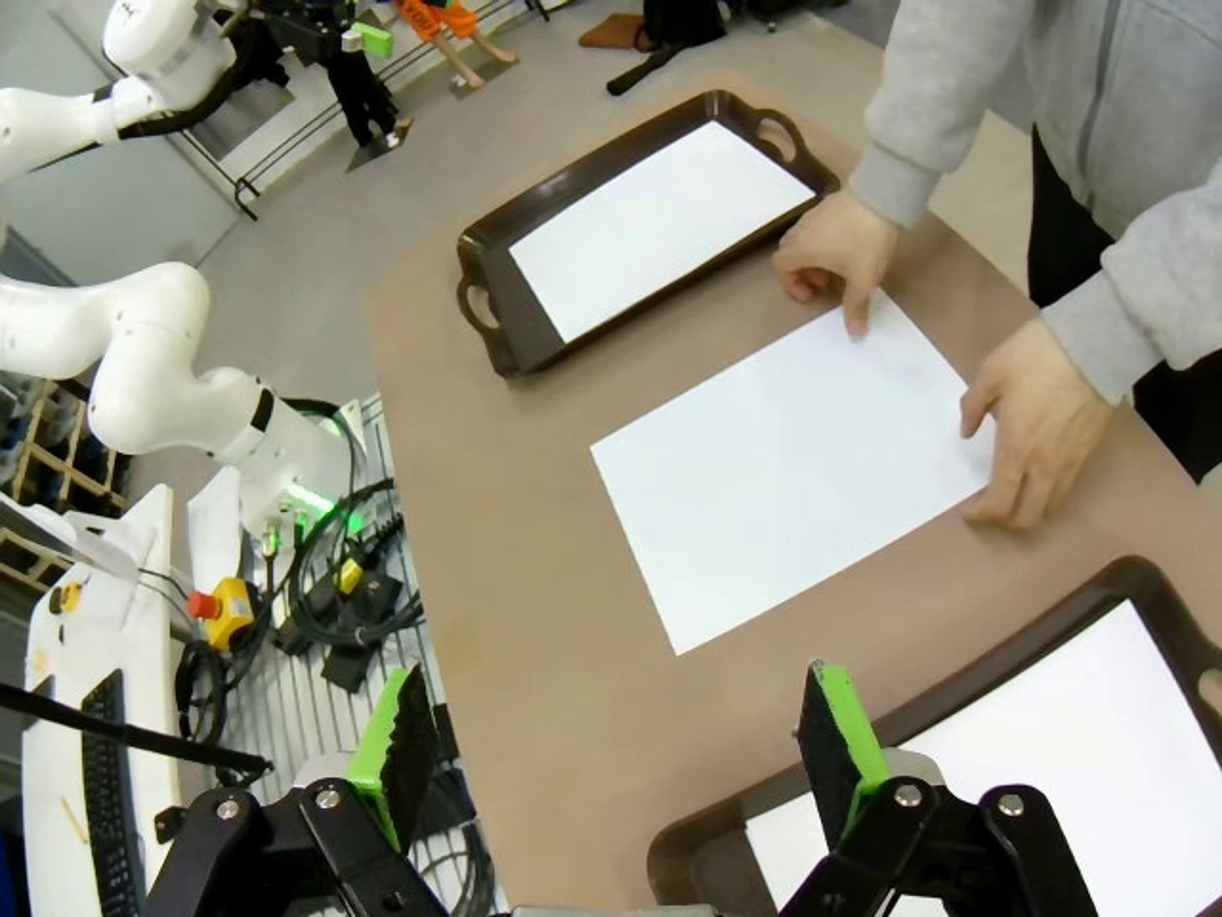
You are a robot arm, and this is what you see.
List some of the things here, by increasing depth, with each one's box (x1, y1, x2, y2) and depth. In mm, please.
dark brown tray: [647, 558, 1222, 917], 405 mm
dark brown tray: [456, 90, 838, 376], 755 mm
black keyboard: [82, 671, 145, 917], 764 mm
wooden rack: [0, 380, 130, 592], 2453 mm

